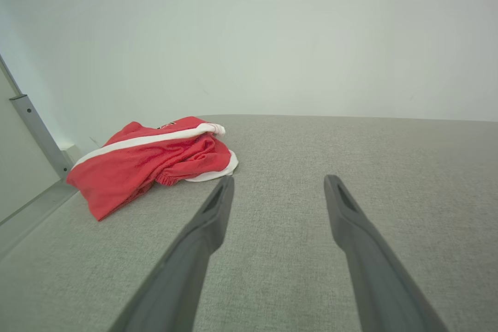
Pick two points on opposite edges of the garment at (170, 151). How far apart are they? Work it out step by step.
Real size ≈ 19.3 cm
Edges: (74, 186), (224, 132)
Apparent size = √((224 - 74)² + (186 - 132)²) = 159 px
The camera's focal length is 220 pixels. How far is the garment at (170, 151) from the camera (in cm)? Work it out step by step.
Depth = focal length · real size / apparent size = 220 · 19.3 / 159 = 26.7 cm
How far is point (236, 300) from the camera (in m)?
0.173
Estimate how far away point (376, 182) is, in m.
0.260
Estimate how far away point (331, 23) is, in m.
0.513
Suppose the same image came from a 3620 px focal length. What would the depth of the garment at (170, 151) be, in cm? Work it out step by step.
Depth = focal length · real size / apparent size = 3620 · 19.3 / 159 = 439.4 cm
